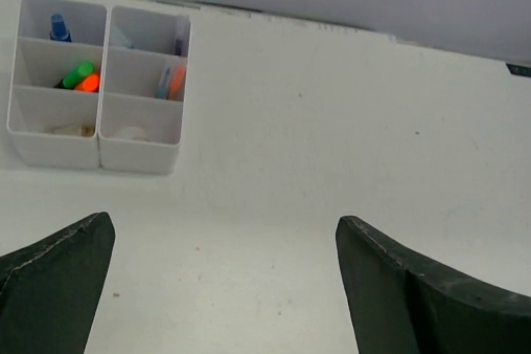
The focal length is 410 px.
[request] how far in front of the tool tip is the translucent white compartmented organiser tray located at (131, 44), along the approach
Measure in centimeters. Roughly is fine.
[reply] about 36 cm
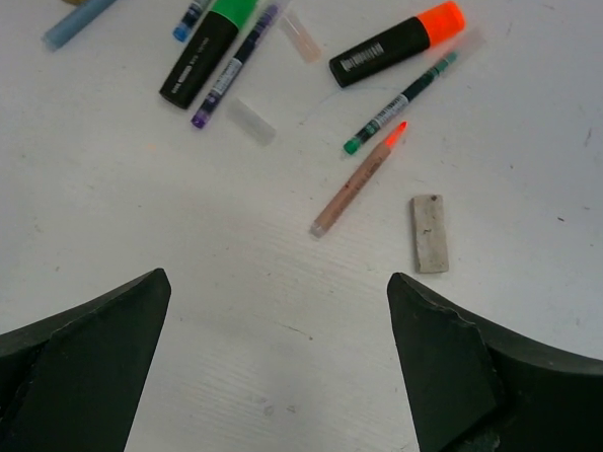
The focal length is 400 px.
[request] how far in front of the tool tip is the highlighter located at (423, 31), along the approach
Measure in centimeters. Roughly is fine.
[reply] about 22 cm
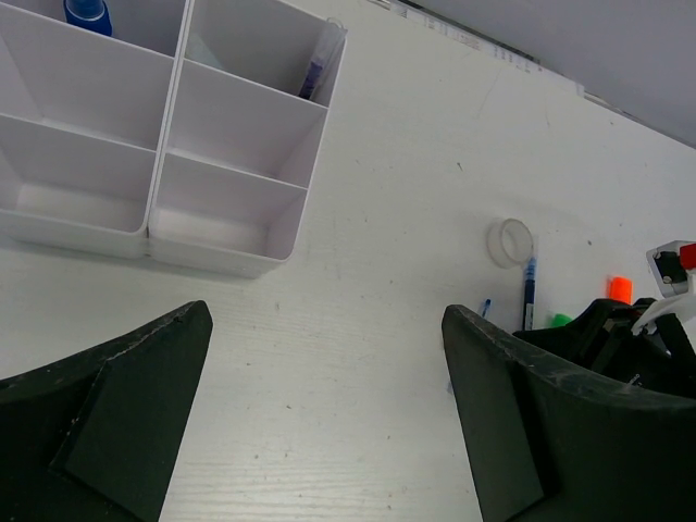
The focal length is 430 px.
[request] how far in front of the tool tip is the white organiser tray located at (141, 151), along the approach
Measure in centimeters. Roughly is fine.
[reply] about 13 cm
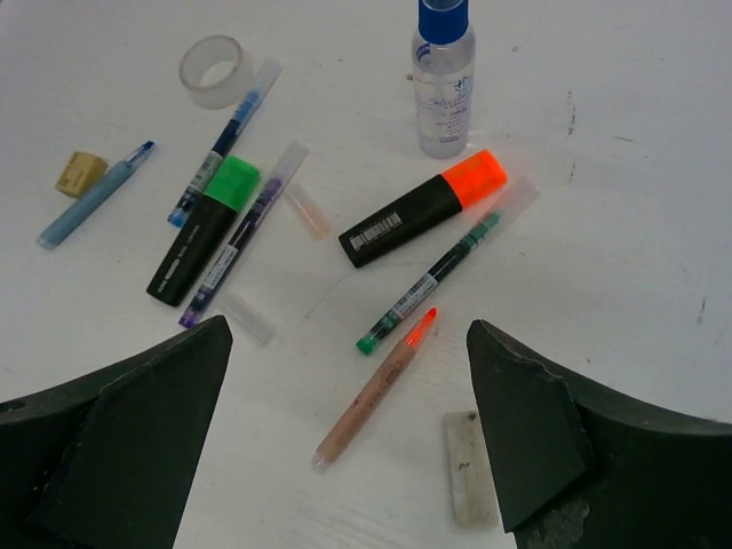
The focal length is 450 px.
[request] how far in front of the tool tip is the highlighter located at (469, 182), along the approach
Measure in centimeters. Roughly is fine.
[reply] about 13 cm
